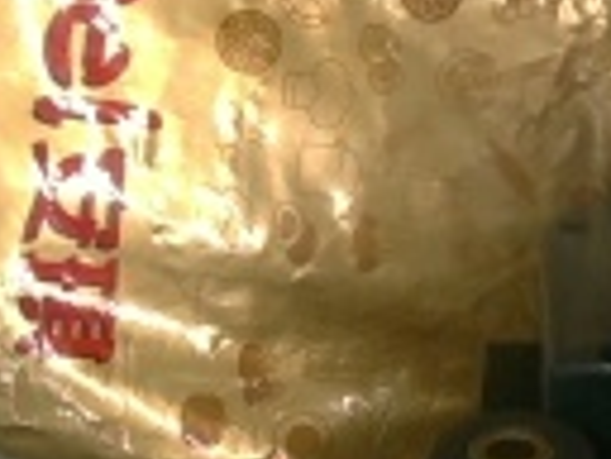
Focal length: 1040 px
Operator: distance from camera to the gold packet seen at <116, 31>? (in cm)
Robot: 10.7 cm
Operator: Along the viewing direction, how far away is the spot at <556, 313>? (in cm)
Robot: 7.8 cm
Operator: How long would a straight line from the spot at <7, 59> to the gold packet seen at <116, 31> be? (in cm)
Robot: 1.1 cm
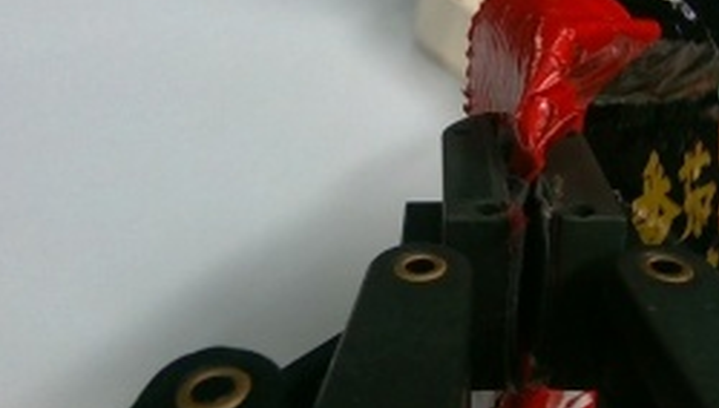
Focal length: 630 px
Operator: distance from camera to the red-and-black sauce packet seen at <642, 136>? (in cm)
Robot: 13.4 cm
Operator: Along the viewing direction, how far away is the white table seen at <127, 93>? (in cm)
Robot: 31.1 cm
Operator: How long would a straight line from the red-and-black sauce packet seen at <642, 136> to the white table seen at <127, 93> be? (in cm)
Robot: 25.0 cm
